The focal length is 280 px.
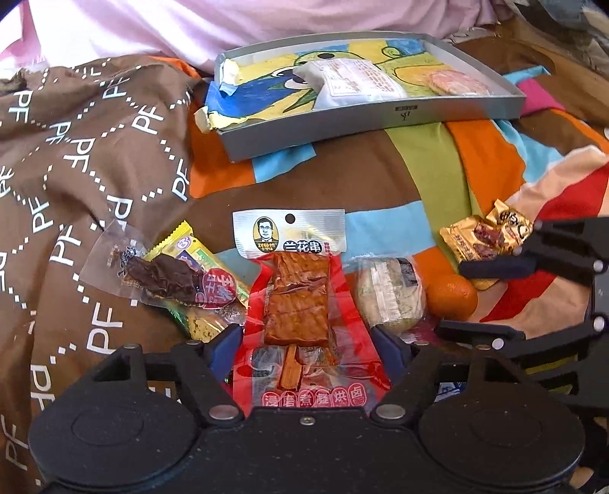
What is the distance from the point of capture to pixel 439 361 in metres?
0.083

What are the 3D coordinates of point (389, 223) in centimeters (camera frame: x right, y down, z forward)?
(6.3, -3.0, 21.2)

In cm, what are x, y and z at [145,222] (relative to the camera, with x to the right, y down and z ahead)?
(-12.3, -3.0, 18.9)

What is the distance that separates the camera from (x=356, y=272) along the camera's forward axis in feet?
0.594

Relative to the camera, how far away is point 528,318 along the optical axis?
153 mm

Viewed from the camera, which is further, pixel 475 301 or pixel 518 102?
pixel 518 102

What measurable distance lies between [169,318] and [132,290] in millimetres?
30

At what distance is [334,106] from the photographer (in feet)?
0.720

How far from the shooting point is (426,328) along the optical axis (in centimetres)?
17.1

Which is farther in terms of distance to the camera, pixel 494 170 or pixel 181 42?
pixel 181 42

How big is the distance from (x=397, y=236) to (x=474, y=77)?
300 mm

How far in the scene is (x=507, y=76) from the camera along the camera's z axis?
0.848 ft

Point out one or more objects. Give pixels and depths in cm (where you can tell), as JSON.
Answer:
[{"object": "patchwork blanket", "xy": [430, 175], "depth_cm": 22.5}, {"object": "brown cloth", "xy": [76, 171], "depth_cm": 15.8}, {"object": "red tofu packet", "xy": [300, 300], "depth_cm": 15.4}, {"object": "clear wrapped pastry", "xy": [392, 294]}, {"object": "yellow packet", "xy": [198, 262], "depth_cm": 18.2}, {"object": "grey tray", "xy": [380, 117], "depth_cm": 22.4}]

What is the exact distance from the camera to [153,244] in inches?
7.58

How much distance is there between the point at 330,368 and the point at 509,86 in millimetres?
377

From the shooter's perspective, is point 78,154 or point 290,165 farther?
point 290,165

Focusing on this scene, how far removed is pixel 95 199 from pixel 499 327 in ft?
0.913

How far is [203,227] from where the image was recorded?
0.212 metres
